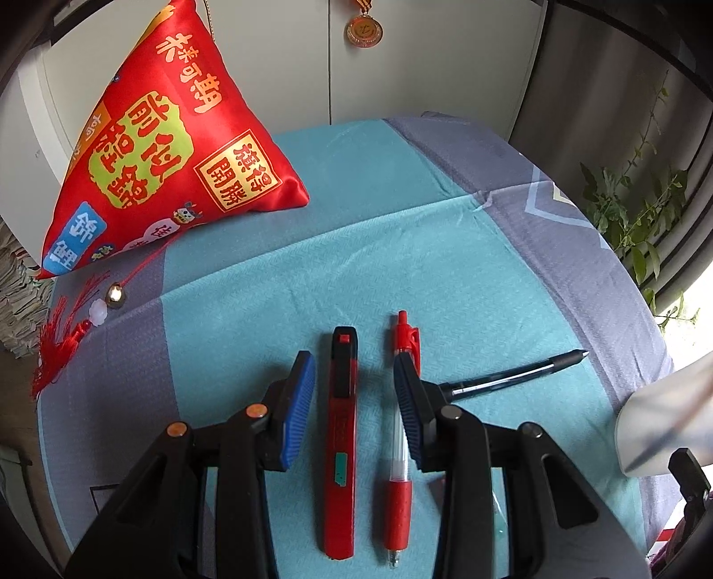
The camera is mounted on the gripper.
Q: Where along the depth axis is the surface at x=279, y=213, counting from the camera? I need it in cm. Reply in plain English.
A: The camera is separated from the surface at x=279, y=213 by 19.2 cm.
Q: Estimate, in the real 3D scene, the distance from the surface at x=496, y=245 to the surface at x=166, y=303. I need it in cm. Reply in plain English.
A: The Euclidean distance from the surface at x=496, y=245 to the surface at x=166, y=303 measures 23.6 cm.
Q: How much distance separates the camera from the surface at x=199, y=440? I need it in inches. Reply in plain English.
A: The camera sees the surface at x=199, y=440 at a depth of 2.7 in.
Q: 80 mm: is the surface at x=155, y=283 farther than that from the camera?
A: yep
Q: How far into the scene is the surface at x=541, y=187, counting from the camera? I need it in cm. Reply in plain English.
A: The surface at x=541, y=187 appears at a camera distance of 23.6 cm.
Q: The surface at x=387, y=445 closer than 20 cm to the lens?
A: yep
